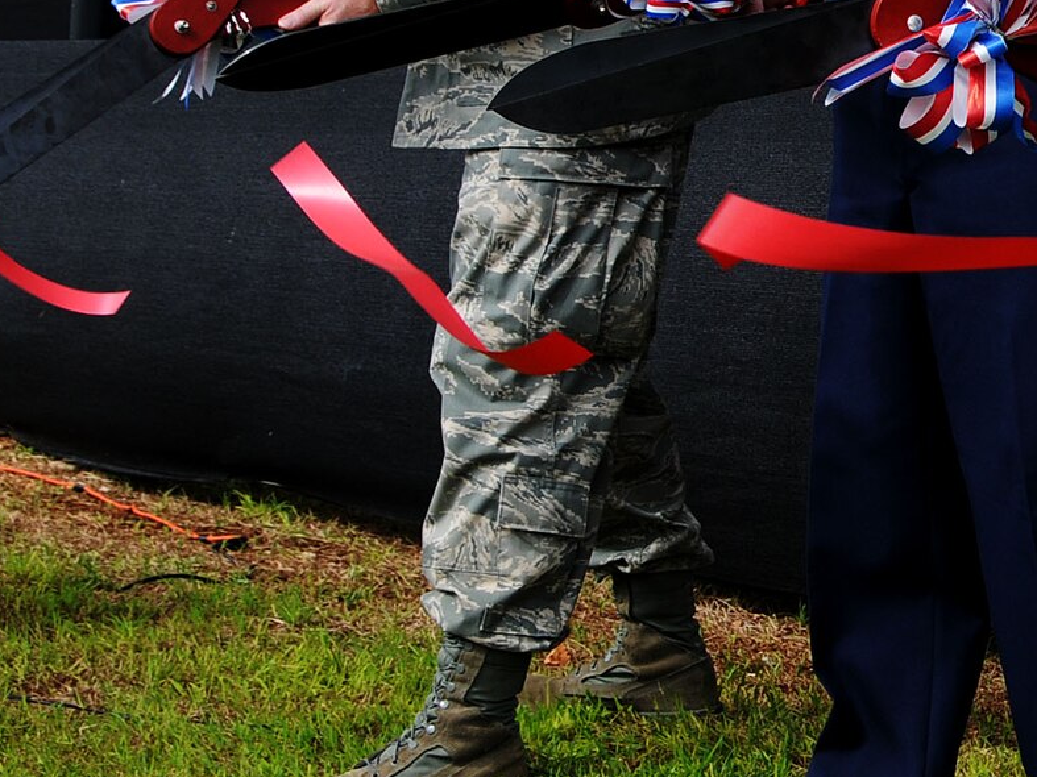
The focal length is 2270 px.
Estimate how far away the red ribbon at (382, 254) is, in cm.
251.2
